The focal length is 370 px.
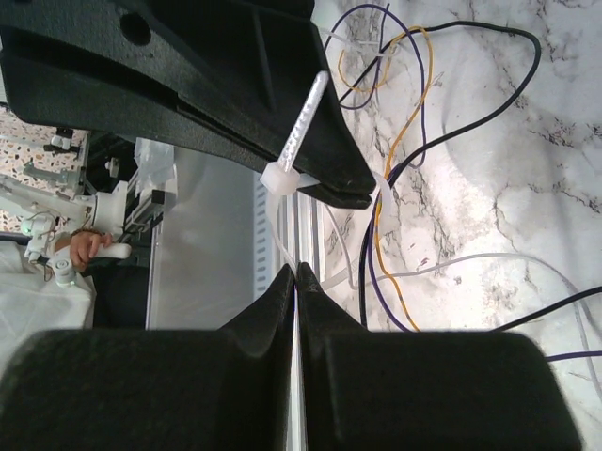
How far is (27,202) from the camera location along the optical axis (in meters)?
0.783

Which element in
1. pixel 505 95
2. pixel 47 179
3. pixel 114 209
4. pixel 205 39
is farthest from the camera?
pixel 47 179

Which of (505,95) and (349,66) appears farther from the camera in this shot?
(349,66)

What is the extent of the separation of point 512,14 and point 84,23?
23.0 cm

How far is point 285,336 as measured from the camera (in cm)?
7.6

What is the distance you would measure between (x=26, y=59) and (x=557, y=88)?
23.5 centimetres

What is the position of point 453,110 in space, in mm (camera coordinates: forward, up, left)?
(241, 77, -99)

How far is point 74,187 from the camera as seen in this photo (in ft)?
8.349

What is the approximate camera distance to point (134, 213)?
2.780 ft

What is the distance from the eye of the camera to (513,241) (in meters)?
0.200

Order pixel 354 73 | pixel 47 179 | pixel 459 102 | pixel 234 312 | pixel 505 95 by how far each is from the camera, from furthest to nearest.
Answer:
pixel 47 179 > pixel 234 312 > pixel 354 73 > pixel 459 102 > pixel 505 95

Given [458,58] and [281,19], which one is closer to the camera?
[281,19]

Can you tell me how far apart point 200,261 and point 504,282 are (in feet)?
1.465

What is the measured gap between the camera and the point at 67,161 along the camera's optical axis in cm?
272.3

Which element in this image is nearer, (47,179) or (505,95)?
(505,95)

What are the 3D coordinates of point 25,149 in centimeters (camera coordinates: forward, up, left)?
(260.6, 55.4, 197.8)

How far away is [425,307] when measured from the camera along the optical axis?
9.35 inches

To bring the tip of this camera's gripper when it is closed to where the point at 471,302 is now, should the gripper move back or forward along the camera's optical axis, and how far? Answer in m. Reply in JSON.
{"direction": "forward", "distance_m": 0.065}

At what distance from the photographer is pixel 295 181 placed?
0.100 metres

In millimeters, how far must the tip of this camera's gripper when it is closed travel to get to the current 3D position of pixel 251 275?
284

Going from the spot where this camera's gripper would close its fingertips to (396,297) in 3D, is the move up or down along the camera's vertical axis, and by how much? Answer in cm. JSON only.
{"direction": "down", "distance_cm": 3.1}

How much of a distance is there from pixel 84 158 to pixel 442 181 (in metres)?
3.083

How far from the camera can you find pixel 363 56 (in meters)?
0.321

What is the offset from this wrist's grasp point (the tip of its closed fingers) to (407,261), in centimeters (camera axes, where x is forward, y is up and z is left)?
(10.5, -0.6, -7.8)

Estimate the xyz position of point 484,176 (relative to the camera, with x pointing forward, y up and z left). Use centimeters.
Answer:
(21.8, 3.1, -10.8)

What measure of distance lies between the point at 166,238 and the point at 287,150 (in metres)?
0.663
